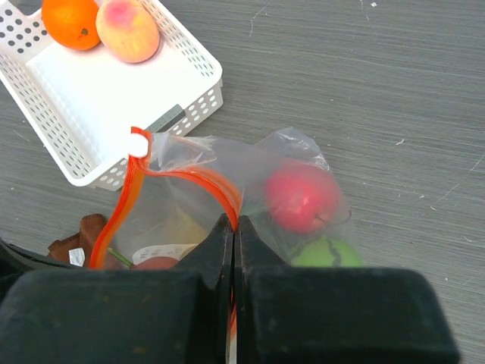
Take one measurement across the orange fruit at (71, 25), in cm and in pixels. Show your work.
Actual span ≈ 6.6 cm
Opposite edges: (45, 25), (95, 25)
Apparent span = 95 - 45 = 50 px
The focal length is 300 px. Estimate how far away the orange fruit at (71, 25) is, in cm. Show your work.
Distance from the camera = focal length * actual span / apparent span = 300 * 6.6 / 50 = 39.6 cm
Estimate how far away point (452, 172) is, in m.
0.362
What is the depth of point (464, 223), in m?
0.347
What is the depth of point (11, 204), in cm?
41.0
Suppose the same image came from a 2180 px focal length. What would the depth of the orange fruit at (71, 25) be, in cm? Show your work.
Distance from the camera = focal length * actual span / apparent span = 2180 * 6.6 / 50 = 287.8 cm
